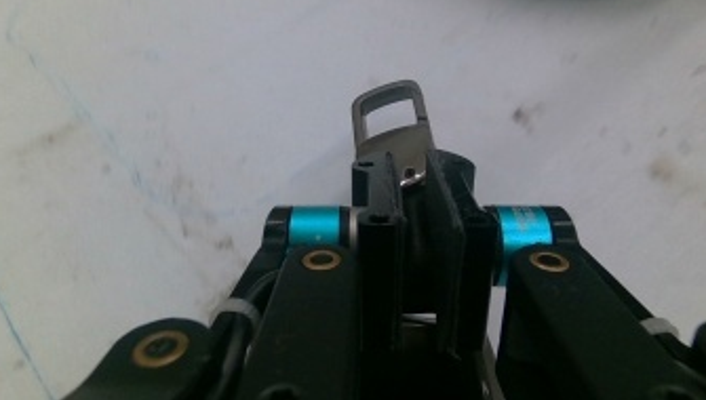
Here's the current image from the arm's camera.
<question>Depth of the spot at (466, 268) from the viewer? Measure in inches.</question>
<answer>roughly 3.2 in</answer>
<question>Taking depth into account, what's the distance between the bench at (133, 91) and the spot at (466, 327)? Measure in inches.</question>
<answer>roughly 6.3 in</answer>
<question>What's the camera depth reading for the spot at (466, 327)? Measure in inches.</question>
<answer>roughly 3.4 in</answer>
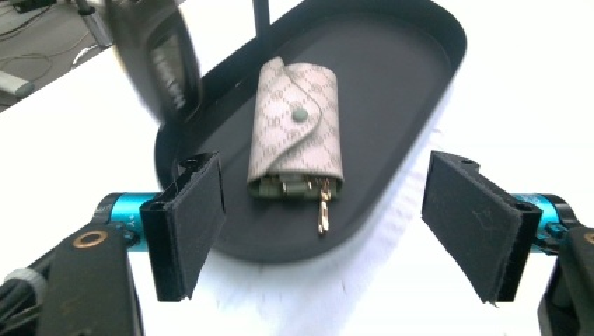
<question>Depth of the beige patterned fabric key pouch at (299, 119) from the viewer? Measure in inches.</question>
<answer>roughly 7.5 in</answer>
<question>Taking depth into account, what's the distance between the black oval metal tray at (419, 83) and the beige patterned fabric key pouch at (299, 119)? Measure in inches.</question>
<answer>roughly 5.3 in</answer>
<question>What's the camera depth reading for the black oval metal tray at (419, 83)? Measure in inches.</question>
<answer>roughly 10.3 in</answer>
